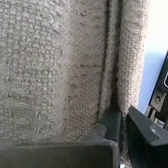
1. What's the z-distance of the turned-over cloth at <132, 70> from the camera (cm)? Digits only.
9.0
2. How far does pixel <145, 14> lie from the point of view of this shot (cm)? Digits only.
8.7
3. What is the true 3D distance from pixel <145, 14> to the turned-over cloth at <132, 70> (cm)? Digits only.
3.5
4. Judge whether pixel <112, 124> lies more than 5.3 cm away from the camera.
yes
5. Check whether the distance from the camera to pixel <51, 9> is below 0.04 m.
no
